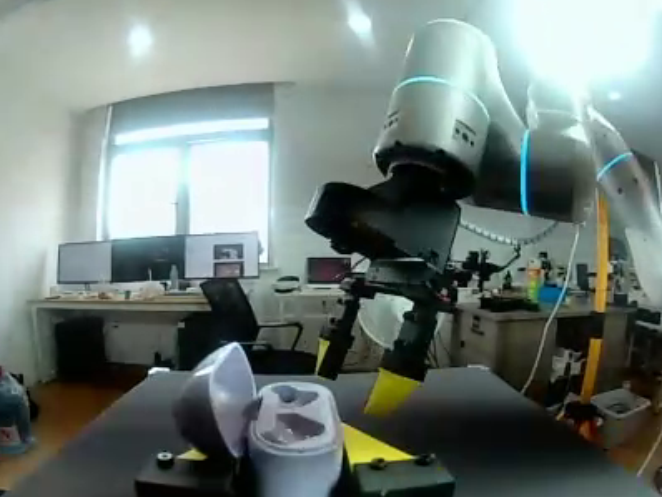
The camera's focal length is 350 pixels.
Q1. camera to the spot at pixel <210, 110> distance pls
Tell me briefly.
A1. Close to 2.85 m.

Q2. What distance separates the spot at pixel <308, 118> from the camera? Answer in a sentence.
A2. Its depth is about 2.89 m.

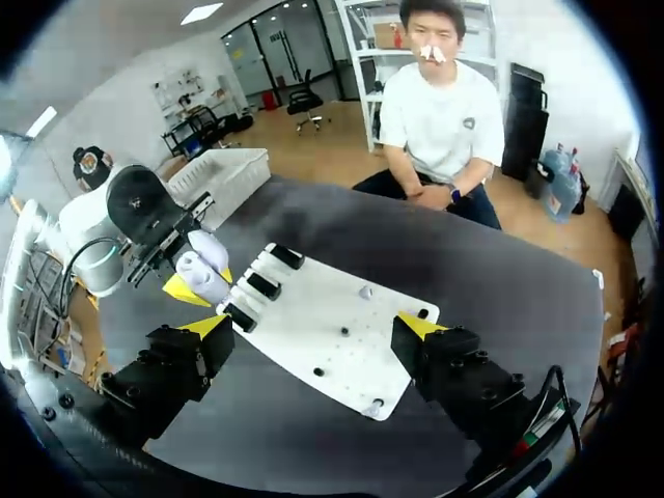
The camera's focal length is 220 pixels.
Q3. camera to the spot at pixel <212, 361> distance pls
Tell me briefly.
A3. Close to 0.07 m.

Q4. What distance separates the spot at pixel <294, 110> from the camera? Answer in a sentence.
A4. Its depth is about 2.42 m.

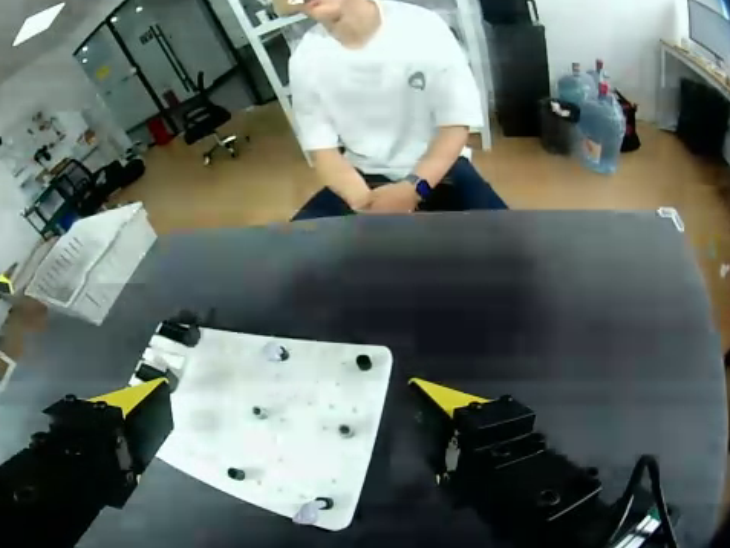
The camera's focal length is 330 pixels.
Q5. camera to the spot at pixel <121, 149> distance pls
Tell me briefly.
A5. Close to 3.59 m.

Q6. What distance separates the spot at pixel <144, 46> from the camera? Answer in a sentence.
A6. Its depth is about 2.65 m.

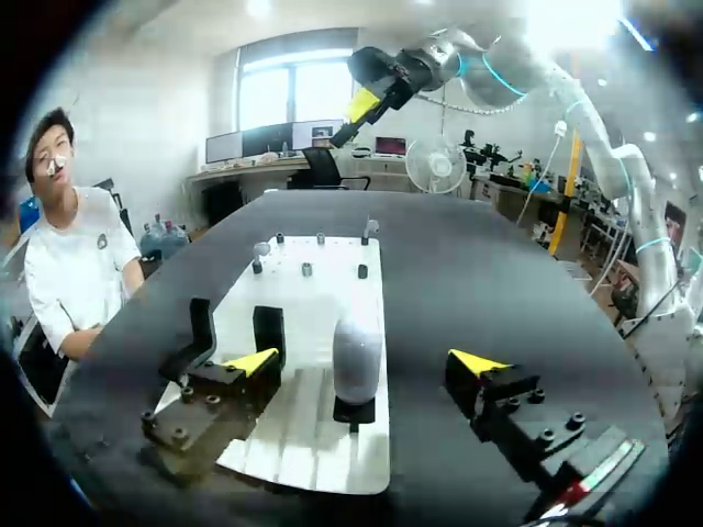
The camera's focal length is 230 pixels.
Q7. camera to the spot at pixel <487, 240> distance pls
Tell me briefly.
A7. Close to 0.37 m.

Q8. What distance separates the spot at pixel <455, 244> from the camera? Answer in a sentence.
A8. Its depth is about 0.34 m.

